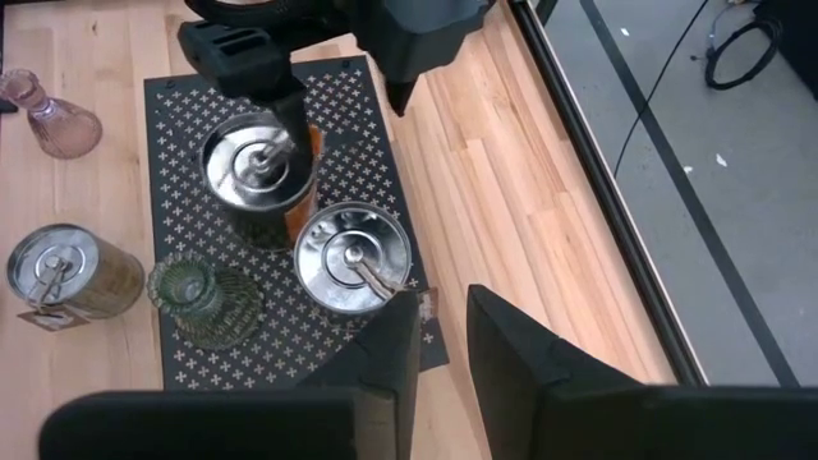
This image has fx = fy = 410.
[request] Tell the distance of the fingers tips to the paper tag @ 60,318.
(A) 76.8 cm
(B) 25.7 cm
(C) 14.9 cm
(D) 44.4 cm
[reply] (D)
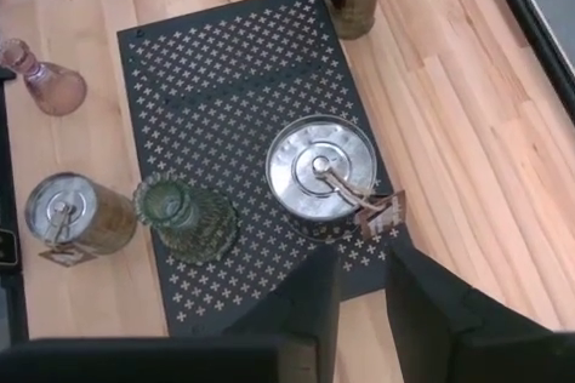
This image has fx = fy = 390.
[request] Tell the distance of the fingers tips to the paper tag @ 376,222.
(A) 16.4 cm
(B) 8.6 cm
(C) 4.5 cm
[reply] (A)
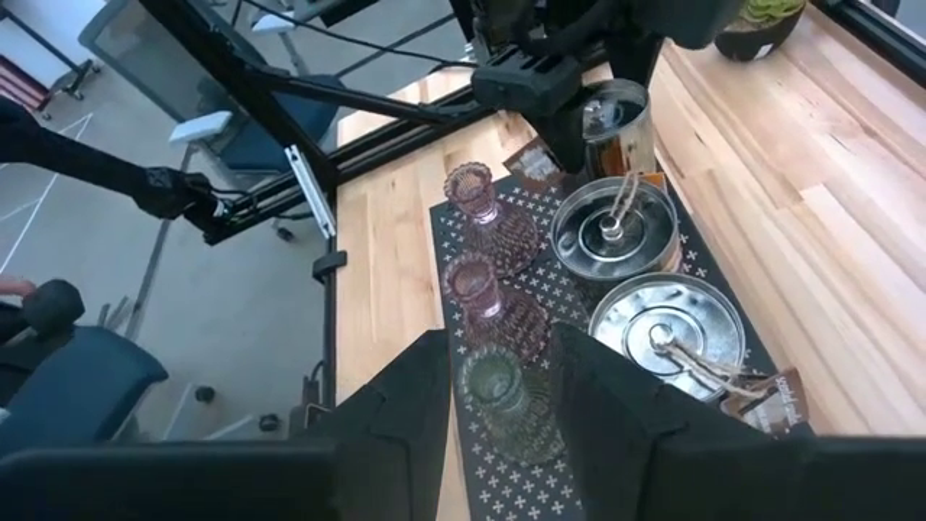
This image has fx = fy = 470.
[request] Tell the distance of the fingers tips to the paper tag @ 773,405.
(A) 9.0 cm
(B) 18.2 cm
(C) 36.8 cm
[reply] (B)
